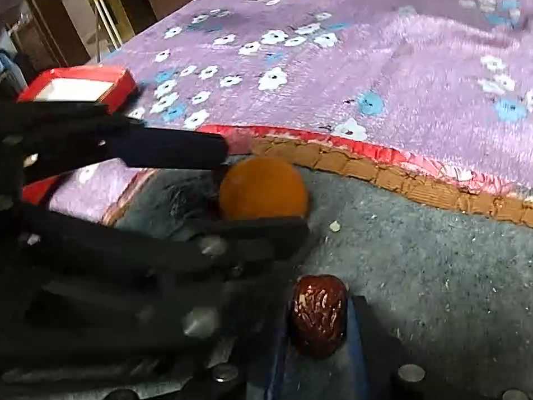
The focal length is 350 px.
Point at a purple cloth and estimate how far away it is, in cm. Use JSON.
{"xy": [429, 58], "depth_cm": 22.7}
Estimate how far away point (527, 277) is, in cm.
11.9
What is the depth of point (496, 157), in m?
0.161
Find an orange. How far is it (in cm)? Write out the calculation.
Location: (257, 187)
Edges: (219, 189), (304, 185)
Span in the image = sqrt((304 - 219)^2 + (189 - 185)^2) = 85 px
Actual span: about 3.6 cm
Distance from the camera = focal length * actual span / span in the image = 350 * 3.6 / 85 = 14.8 cm
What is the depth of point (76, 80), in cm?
30.4
